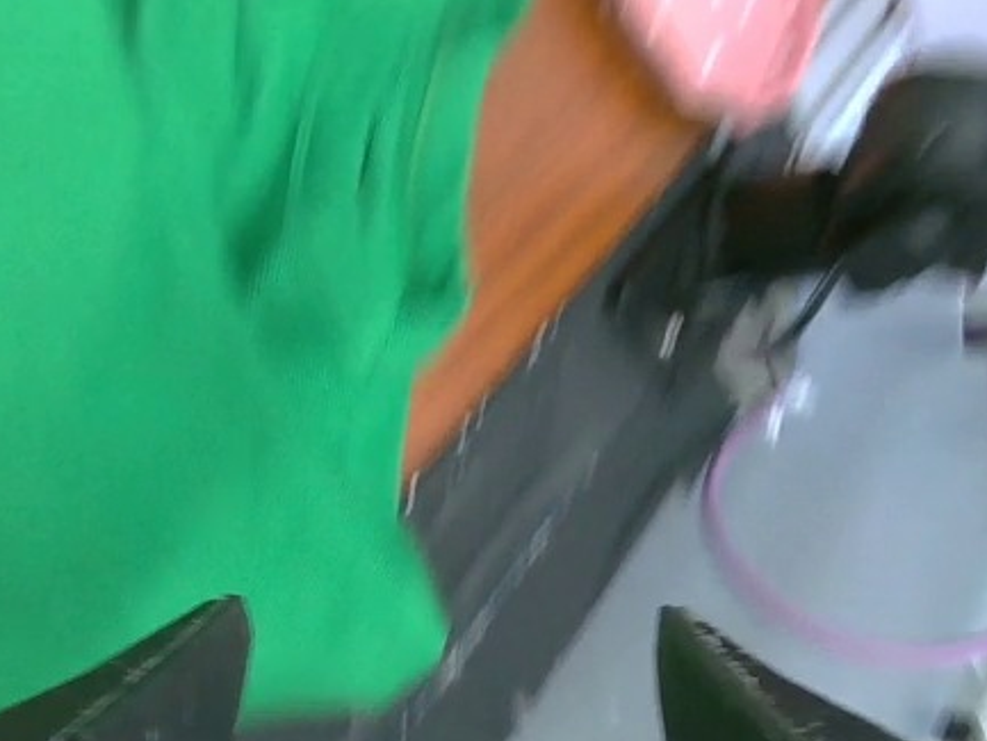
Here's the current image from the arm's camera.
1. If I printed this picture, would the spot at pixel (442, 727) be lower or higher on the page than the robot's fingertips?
lower
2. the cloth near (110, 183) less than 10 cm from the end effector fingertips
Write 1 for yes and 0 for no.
0
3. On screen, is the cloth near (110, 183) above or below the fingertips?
above
